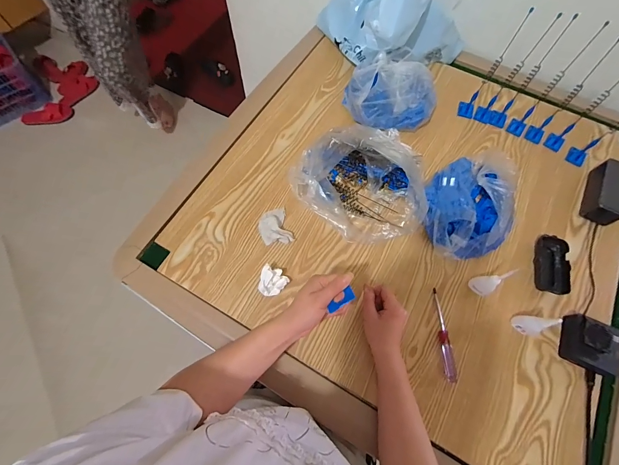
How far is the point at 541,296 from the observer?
555 mm

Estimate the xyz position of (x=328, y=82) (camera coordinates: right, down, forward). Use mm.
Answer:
(47, -376, 753)

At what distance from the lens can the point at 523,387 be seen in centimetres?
49.4

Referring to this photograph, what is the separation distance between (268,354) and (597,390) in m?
0.539

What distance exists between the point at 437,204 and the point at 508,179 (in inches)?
5.23

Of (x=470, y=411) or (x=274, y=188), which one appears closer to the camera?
(x=470, y=411)

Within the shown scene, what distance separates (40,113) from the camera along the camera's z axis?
5.410 ft

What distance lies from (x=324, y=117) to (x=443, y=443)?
2.199ft

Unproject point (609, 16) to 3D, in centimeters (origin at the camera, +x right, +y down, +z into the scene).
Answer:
(50.5, -36.4, 50.6)

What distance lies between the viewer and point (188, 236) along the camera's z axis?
0.581 metres

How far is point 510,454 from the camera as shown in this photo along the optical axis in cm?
46.1

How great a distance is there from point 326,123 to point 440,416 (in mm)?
624

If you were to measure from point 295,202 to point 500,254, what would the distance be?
1.360 ft

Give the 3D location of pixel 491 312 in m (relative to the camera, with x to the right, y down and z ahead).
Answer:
(0.327, 0.143, 0.538)

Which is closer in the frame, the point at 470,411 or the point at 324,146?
the point at 470,411

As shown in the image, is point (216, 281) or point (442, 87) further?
point (442, 87)

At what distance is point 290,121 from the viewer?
69.5 centimetres

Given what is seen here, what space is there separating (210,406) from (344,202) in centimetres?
41.4

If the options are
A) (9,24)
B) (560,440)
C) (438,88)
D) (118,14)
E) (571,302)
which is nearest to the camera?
(560,440)

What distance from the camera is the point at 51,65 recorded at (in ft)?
6.193

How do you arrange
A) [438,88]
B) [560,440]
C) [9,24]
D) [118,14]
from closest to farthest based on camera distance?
[560,440] < [438,88] < [118,14] < [9,24]

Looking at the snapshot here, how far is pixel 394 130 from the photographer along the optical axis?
2.129 ft

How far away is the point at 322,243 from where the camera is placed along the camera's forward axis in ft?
1.905
